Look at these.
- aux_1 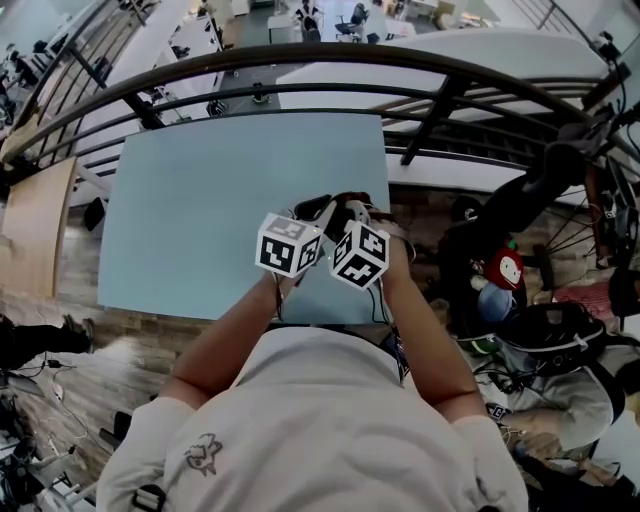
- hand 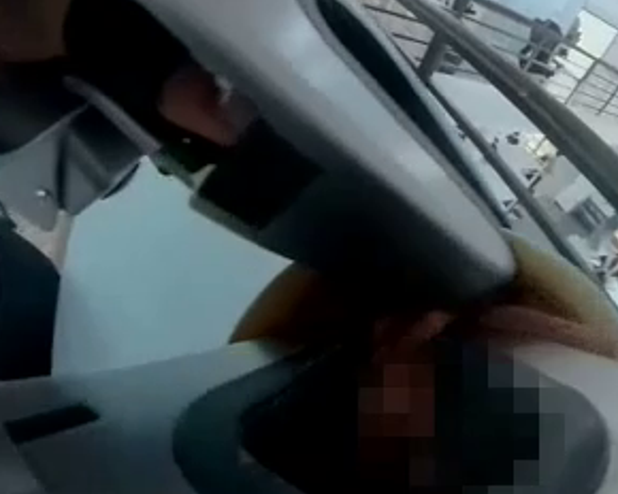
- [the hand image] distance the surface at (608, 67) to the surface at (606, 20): 0.77 m
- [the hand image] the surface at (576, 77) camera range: 3.17 m
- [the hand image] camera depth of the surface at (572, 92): 3.35 m
